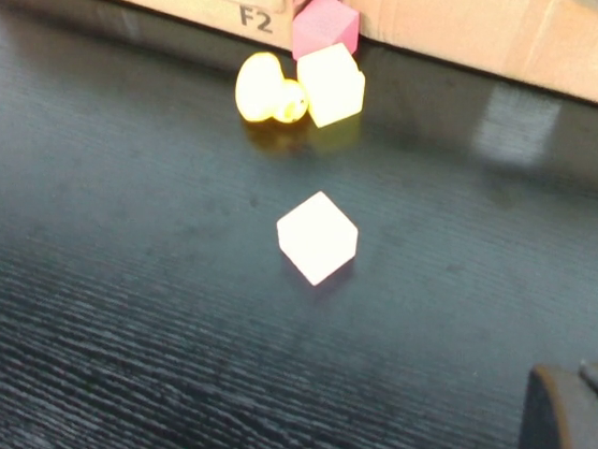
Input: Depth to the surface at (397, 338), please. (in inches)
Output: 15.4 inches.
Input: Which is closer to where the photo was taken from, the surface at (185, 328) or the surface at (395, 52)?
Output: The surface at (185, 328).
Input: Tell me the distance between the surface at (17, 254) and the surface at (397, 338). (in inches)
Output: 9.6 inches.
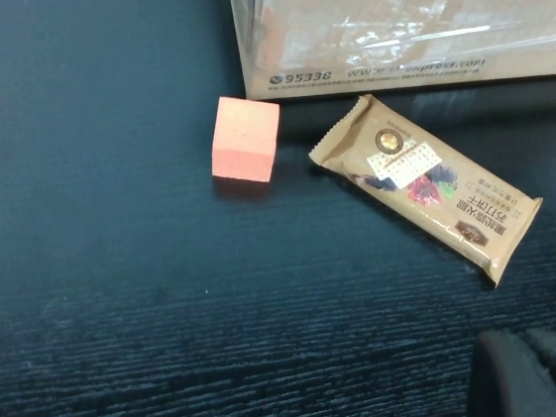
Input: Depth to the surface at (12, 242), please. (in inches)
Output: 13.3 inches.
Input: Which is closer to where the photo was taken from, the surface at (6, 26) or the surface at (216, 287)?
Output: The surface at (216, 287).
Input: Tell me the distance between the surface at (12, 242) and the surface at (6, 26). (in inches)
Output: 5.9 inches.
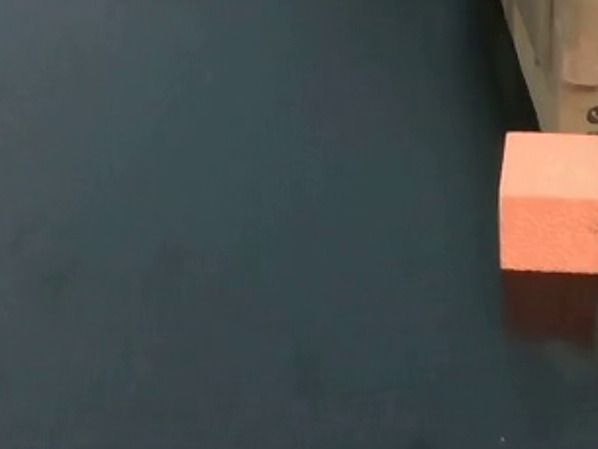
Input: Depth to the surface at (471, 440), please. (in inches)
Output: 14.1 inches.
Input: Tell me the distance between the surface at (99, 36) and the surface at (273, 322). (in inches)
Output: 8.0 inches.
